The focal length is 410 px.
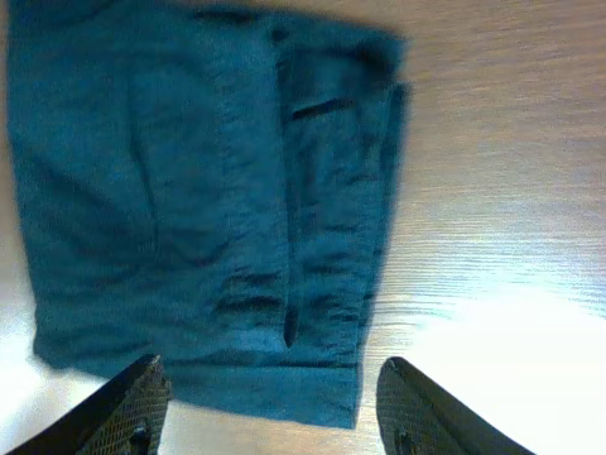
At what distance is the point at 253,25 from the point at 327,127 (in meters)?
0.086

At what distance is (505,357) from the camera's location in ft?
1.036

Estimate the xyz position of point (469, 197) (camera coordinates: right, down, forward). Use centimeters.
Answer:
(11.3, -2.0, 29.0)

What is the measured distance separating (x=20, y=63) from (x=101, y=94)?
7.6cm

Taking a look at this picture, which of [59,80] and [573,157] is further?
[59,80]

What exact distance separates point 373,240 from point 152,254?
0.175m

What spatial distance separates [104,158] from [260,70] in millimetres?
141

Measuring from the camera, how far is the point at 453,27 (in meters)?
0.266

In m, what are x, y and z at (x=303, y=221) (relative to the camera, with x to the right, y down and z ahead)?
(0.000, -0.004, 0.303)

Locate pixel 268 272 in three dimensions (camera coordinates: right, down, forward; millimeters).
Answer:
(-27, 35, 317)

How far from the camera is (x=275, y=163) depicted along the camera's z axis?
0.293m

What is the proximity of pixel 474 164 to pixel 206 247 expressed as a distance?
0.202 meters

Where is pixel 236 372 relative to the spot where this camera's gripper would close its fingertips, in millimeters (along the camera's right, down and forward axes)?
(-48, 87, 246)

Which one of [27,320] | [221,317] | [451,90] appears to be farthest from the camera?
[27,320]

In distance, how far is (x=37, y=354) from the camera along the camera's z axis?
1.222 ft

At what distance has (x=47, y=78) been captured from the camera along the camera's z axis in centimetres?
30.8

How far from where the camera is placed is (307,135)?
286 millimetres

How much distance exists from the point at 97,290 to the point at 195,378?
11.3cm

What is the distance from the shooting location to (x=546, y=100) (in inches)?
10.61

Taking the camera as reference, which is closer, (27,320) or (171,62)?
(171,62)

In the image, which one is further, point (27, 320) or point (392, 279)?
point (27, 320)

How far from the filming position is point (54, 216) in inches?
13.06

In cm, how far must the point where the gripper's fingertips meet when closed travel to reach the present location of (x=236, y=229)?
22.2

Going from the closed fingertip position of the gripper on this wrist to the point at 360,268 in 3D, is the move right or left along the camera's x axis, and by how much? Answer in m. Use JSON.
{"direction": "right", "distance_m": 0.050}

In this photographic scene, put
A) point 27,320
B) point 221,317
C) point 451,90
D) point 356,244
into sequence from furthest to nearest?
point 27,320 > point 221,317 > point 356,244 > point 451,90

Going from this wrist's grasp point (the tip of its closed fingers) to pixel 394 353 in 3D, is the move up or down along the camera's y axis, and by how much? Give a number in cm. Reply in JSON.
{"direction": "down", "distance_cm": 6.4}

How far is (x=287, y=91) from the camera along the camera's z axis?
28.5cm
